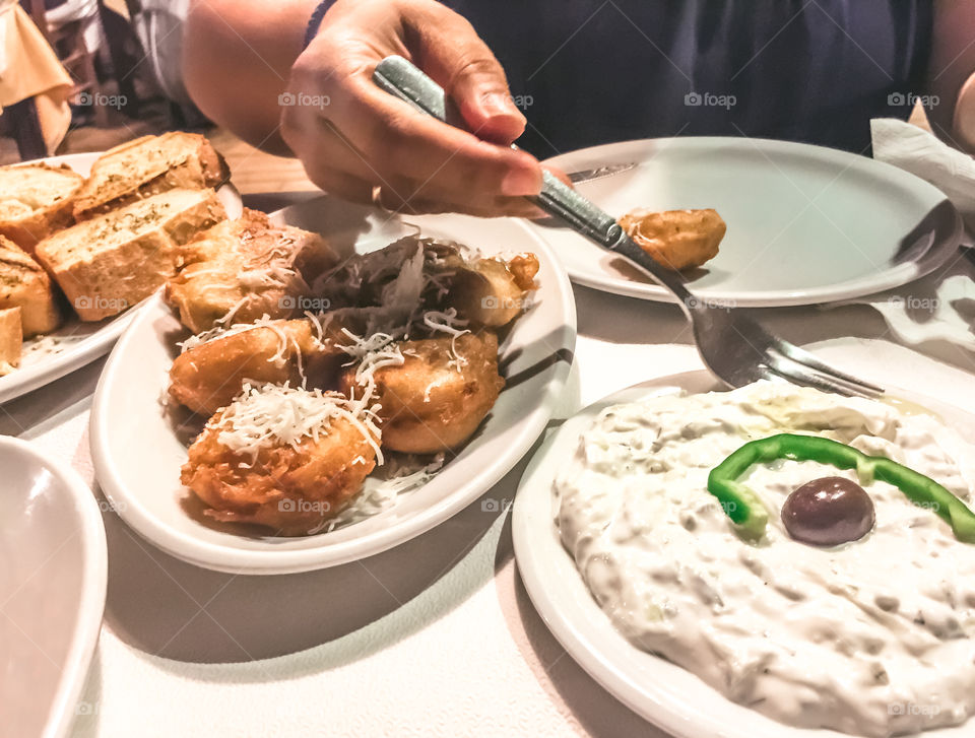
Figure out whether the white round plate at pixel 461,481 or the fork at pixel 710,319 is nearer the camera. the white round plate
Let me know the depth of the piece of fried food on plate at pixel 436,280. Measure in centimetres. about 33.1 cm
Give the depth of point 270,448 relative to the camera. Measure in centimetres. about 27.7 cm
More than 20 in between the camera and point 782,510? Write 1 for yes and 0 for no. 0
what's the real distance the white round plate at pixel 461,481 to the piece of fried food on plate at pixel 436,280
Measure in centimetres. about 9.0 cm
